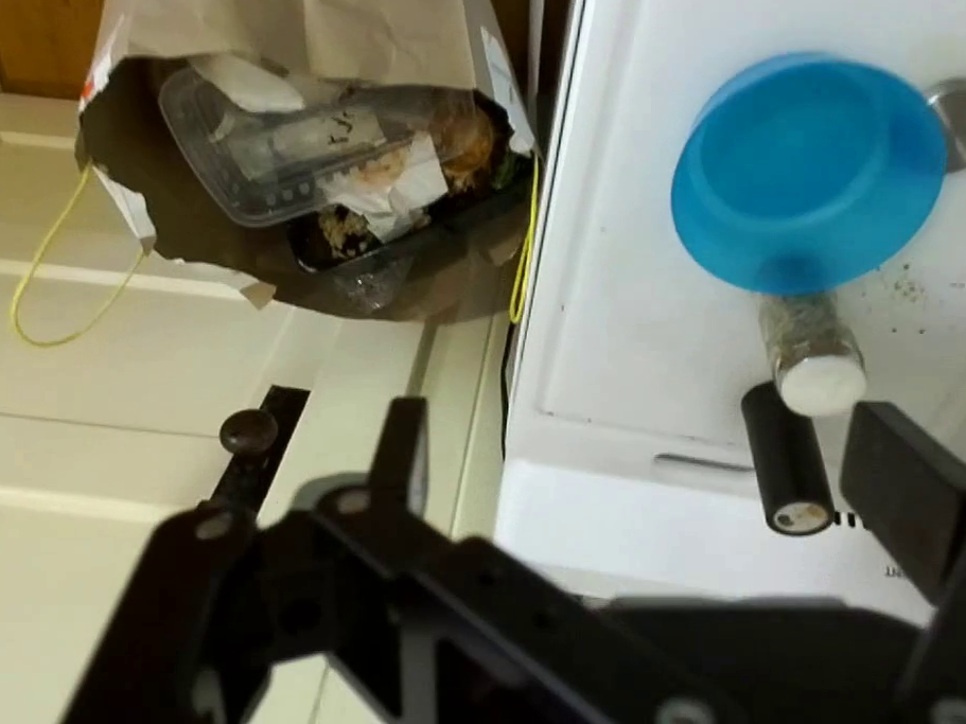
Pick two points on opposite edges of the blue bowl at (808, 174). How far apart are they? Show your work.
Real span ≈ 11.4 cm
Edge pixels: (689, 138), (926, 217)
Span in pixels = sqrt((926 - 689)^2 + (217 - 138)^2) = 250 px
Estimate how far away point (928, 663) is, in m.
0.076
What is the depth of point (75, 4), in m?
1.409
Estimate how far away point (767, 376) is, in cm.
49.3
